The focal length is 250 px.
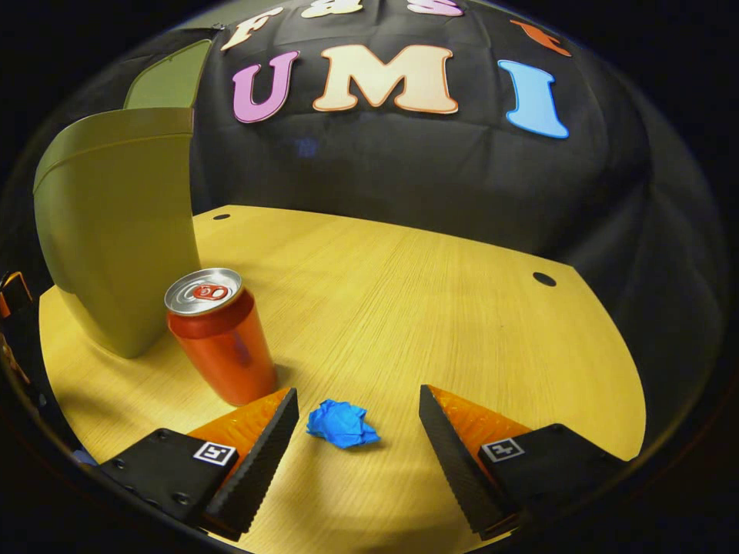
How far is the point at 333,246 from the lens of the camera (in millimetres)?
503

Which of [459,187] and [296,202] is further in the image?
[296,202]

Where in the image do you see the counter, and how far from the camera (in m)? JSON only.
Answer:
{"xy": [452, 307], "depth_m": 0.329}

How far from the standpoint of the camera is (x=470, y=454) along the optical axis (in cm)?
6.4

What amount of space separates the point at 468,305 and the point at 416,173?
422mm

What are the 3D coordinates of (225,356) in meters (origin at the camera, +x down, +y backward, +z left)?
(0.060, -0.135, 0.097)

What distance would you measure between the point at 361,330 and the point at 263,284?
0.181 meters

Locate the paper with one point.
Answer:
(342, 424)

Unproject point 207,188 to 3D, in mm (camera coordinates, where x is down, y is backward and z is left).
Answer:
(-385, -707, 601)

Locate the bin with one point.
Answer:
(113,231)

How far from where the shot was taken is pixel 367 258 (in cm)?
46.2

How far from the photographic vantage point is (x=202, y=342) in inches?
4.78

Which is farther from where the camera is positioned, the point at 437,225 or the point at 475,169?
the point at 437,225

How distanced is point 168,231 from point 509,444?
14.50 inches

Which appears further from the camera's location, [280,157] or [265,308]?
[280,157]

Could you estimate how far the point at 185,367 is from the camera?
7.46 inches

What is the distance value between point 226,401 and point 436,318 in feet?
0.869

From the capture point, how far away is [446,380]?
0.213 meters

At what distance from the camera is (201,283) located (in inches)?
5.80

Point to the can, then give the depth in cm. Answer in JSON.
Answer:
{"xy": [221, 335], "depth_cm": 12.8}

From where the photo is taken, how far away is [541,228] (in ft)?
1.711
